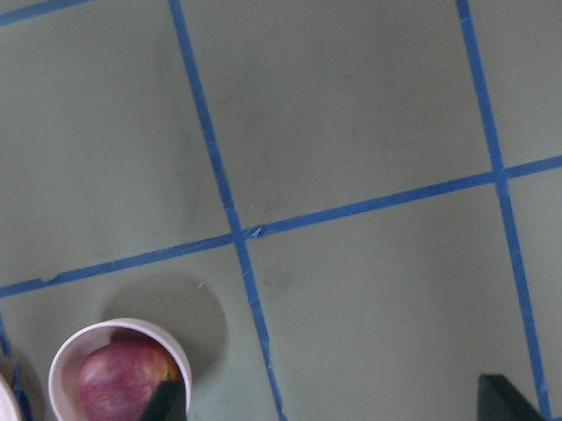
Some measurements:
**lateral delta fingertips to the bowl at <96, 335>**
left by 187 millimeters

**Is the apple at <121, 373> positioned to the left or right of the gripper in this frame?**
left

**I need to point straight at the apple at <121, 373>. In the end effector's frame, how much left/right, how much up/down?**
left by 151 millimeters, then down by 92 millimeters

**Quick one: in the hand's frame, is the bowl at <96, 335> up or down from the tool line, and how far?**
down by 75 millimeters

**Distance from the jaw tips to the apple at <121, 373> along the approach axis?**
214 millimeters

